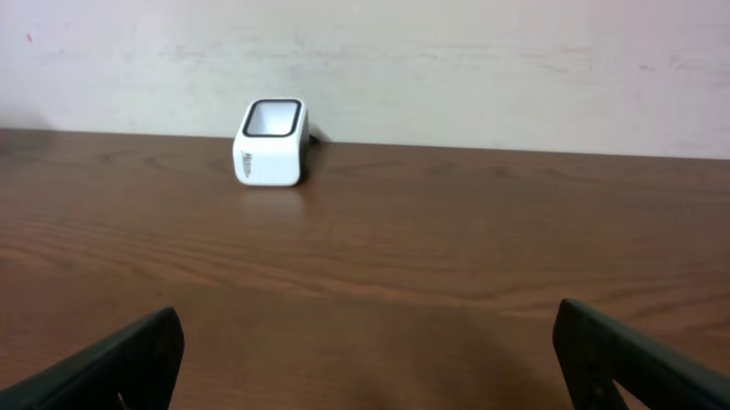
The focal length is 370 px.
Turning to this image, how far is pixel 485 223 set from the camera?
41.5 centimetres

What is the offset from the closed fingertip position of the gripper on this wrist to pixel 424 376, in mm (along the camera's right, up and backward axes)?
(45, -87, -165)

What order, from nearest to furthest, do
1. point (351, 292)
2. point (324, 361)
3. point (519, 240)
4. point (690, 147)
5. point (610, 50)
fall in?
1. point (324, 361)
2. point (351, 292)
3. point (519, 240)
4. point (610, 50)
5. point (690, 147)

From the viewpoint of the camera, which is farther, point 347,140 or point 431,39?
point 347,140

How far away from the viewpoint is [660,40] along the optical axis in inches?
18.76

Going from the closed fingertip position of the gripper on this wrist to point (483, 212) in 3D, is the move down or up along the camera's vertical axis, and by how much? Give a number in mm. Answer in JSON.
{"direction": "up", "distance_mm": 24}

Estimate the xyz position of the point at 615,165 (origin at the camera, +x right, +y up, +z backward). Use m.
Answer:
(0.367, 0.055, -0.531)

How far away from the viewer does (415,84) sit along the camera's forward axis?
547 mm

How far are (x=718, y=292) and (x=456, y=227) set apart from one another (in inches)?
9.12

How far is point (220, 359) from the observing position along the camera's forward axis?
27.5cm

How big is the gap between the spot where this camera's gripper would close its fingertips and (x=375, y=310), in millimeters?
225

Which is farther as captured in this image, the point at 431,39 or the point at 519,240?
the point at 431,39

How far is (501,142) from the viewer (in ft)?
1.89

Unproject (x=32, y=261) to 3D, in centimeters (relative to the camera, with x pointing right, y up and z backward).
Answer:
(-33.5, -5.9, -37.3)

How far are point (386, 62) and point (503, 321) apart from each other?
0.39 meters

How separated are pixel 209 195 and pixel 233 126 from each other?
0.19 meters

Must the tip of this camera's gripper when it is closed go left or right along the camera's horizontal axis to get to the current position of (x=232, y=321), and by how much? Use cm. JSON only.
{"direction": "left", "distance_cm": 10.7}

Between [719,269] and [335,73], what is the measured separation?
0.50 m

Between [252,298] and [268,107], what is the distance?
28.7 centimetres

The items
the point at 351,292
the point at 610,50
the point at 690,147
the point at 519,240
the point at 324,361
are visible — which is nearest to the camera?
the point at 324,361

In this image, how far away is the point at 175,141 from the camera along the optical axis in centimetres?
63.2

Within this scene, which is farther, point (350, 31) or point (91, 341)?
point (350, 31)

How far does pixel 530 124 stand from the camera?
0.55 m

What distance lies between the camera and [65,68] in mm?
617

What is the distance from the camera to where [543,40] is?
0.49m

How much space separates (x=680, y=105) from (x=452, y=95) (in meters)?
0.32

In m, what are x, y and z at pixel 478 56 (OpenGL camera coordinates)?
(0.163, 0.206, -0.515)
